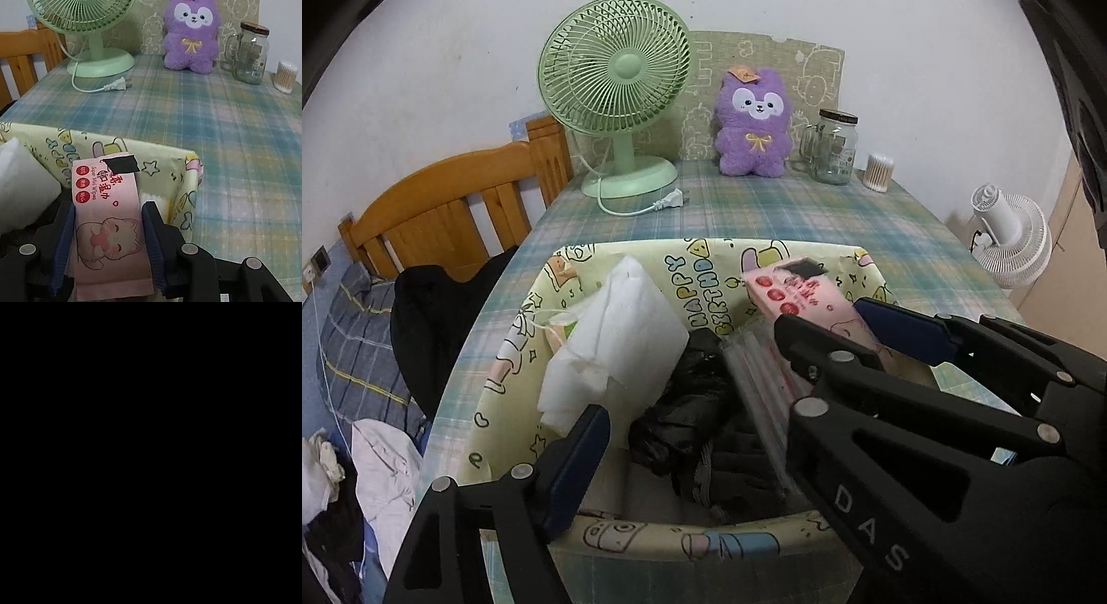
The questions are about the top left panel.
larger camera distance the yellow storage bin near (183,192) or point (62,10) - Point (62,10).
range to point (152,110) - 36.9 centimetres.
point (31,278)-to-point (91,254) depth gap - 4.4 centimetres.
farther from viewpoint point (207,61) vs point (197,200) - Point (207,61).
viewer distance to point (272,235) - 20.8 centimetres.
distance from point (152,110) to the yellow storage bin near (183,192) - 25.0 centimetres.
